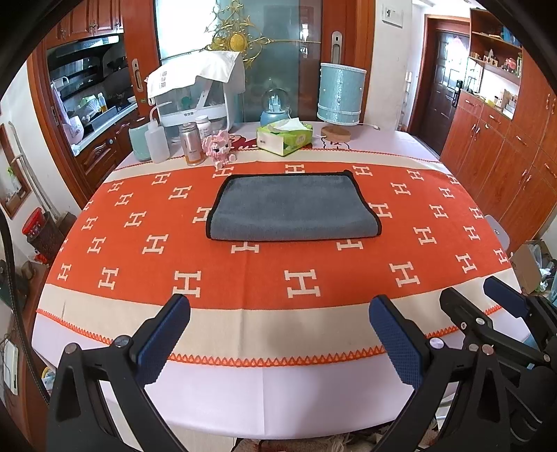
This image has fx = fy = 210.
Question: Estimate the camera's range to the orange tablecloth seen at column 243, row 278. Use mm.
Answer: Approximately 309 millimeters.

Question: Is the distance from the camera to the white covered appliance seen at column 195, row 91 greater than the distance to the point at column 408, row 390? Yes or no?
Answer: Yes.

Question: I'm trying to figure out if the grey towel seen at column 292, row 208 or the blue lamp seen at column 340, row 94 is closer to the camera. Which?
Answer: The grey towel, I think.

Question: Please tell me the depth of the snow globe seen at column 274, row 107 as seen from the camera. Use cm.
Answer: Roughly 59.5 centimeters.

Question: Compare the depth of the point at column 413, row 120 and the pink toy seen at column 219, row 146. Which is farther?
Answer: The point at column 413, row 120 is deeper.

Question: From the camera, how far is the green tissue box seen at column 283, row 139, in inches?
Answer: 19.5 inches or so.

